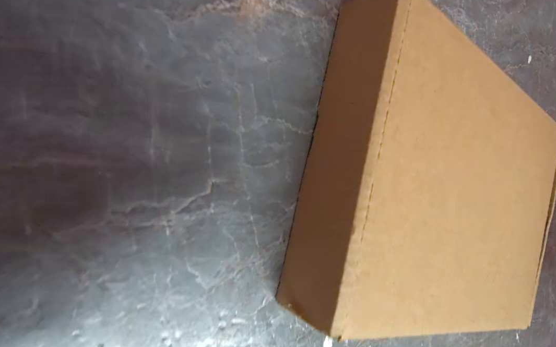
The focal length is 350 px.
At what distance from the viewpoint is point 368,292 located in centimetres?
14.5

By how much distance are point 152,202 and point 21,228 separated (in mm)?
39

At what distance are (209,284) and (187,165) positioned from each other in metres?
0.048

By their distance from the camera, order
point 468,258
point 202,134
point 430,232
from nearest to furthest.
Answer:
point 202,134, point 430,232, point 468,258

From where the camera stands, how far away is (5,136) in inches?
4.45

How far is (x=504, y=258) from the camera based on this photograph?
20.9cm

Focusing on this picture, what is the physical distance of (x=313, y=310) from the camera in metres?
0.146

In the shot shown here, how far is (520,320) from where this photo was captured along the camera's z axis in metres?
0.229

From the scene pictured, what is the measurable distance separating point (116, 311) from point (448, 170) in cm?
15.5

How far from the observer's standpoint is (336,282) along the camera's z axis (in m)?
0.140

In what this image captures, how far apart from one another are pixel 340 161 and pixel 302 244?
0.040 metres

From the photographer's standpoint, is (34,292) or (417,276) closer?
(34,292)

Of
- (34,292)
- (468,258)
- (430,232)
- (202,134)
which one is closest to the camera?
(34,292)

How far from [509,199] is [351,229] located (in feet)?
0.434

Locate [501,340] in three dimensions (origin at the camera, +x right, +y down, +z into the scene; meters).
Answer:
(0.209, 0.146, 0.309)

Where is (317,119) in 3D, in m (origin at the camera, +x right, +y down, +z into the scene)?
(0.020, -0.025, 0.173)

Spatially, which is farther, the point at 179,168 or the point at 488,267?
the point at 488,267

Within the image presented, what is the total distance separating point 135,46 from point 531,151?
23.7cm

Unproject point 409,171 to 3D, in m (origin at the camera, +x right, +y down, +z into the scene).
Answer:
(0.059, 0.000, 0.153)

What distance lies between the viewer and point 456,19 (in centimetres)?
23.2

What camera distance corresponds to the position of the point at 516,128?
20.4 cm

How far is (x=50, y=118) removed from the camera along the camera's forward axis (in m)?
0.118

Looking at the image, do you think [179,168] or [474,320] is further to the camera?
[474,320]
